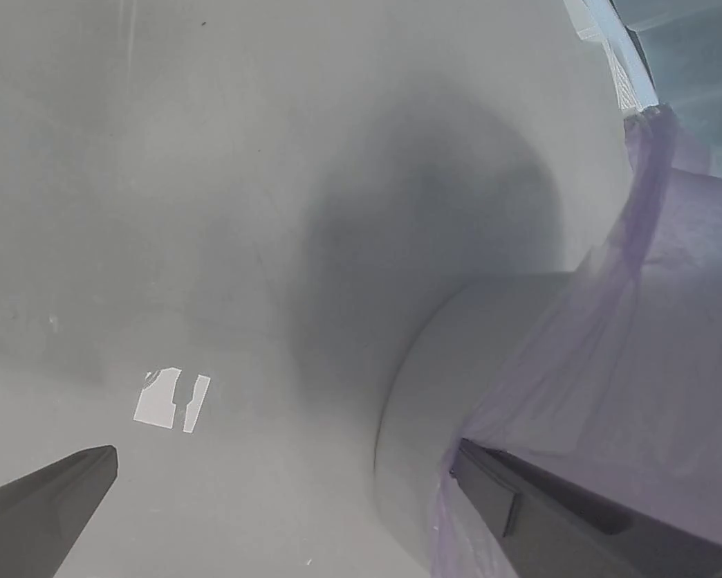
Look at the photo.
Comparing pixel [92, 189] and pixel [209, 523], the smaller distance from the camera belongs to pixel [92, 189].
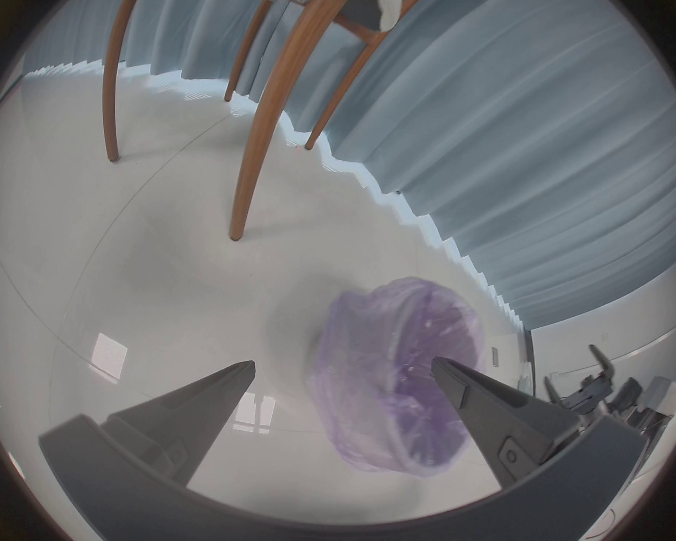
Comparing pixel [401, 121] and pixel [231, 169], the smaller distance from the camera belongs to pixel [231, 169].
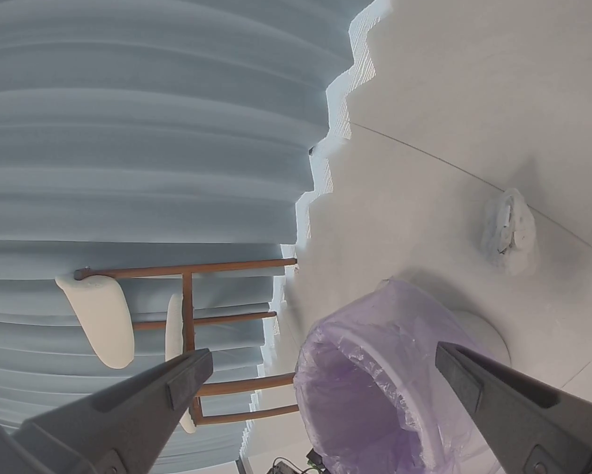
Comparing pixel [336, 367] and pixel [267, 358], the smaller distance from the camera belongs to pixel [336, 367].
